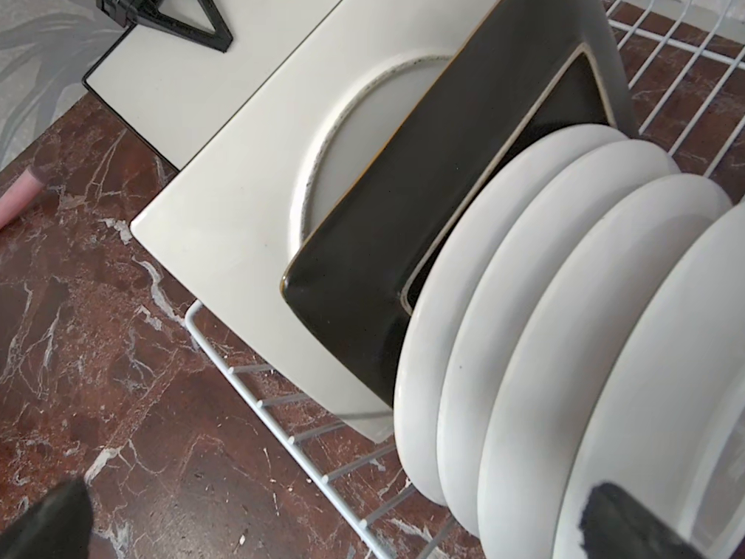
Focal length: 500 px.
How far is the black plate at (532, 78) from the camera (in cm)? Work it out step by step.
Actual size ≈ 19.1 cm
Opposite edges: (321, 342), (607, 21)
Size in pixels = √((607 − 321)² + (342 − 21)²) = 430 px
Depth = focal length × actual size / size in pixels = 500 × 19.1 / 430 = 22.2 cm
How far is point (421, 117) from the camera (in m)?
0.20
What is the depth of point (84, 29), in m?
0.67
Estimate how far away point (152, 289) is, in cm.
47.1
